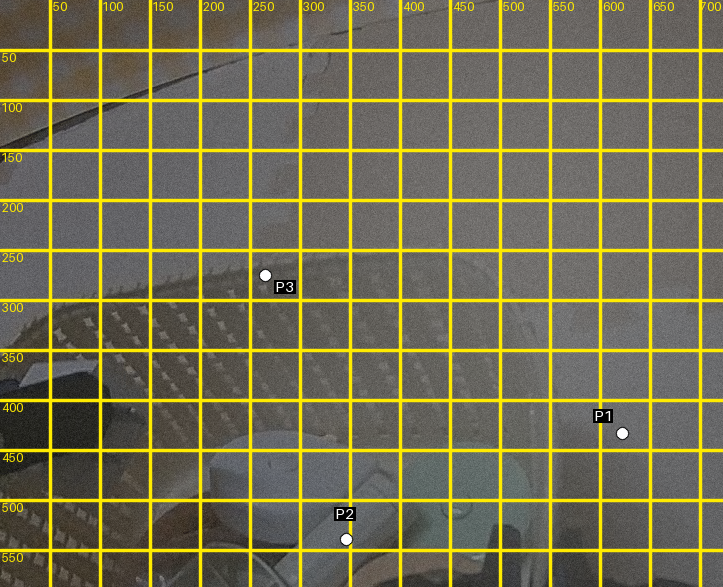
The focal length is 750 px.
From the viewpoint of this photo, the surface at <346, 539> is 0.22 m away.
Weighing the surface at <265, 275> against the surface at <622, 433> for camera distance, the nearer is the surface at <265, 275>.
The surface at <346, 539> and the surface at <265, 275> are 0.08 m apart.
